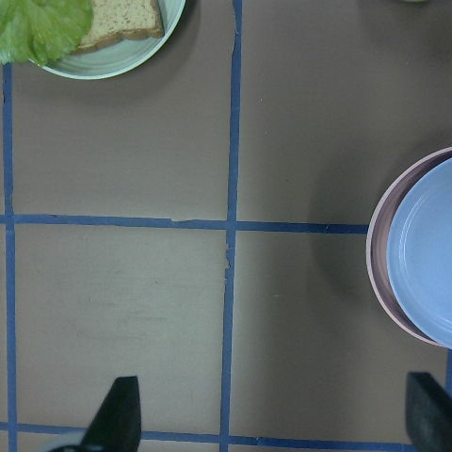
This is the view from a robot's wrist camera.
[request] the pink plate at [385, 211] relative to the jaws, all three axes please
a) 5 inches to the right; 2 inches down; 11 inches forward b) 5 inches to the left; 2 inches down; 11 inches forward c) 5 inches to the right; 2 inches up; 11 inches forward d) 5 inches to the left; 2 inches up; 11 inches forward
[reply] c
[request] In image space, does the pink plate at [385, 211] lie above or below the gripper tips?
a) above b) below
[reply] a
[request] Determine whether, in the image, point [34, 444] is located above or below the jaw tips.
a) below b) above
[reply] a
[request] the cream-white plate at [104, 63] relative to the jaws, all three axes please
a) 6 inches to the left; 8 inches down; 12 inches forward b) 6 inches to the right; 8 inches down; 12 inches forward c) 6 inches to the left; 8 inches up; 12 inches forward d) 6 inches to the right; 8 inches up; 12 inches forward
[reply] c
